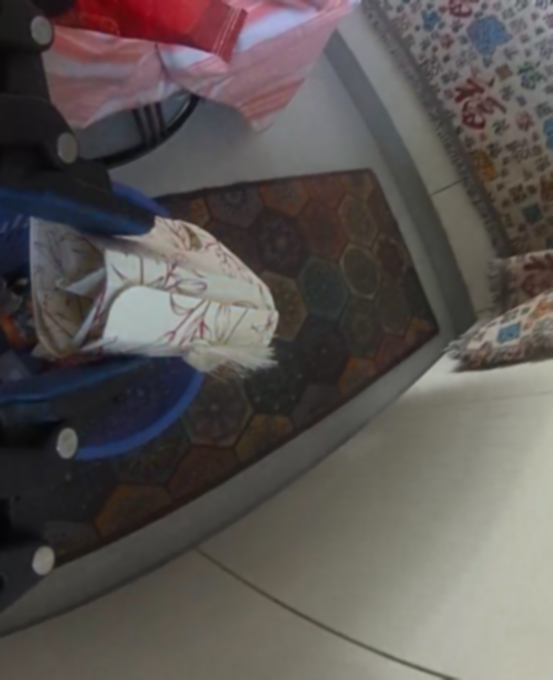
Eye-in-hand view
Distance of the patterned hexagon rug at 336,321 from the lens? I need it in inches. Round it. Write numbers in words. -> Thirty-two inches
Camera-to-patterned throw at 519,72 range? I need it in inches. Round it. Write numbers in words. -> Twenty-four inches
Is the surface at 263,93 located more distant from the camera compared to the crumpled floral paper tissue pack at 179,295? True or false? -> True
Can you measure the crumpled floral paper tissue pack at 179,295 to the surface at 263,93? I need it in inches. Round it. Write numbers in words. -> Twenty-four inches
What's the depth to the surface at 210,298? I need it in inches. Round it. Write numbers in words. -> Five inches
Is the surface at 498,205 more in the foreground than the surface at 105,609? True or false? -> False
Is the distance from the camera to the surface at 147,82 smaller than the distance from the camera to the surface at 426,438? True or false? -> True
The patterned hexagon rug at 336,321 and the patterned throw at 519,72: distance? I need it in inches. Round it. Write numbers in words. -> Twenty-seven inches
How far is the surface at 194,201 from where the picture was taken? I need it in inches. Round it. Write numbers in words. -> Twenty-six inches
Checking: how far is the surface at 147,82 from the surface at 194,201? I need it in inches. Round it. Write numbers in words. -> Eleven inches
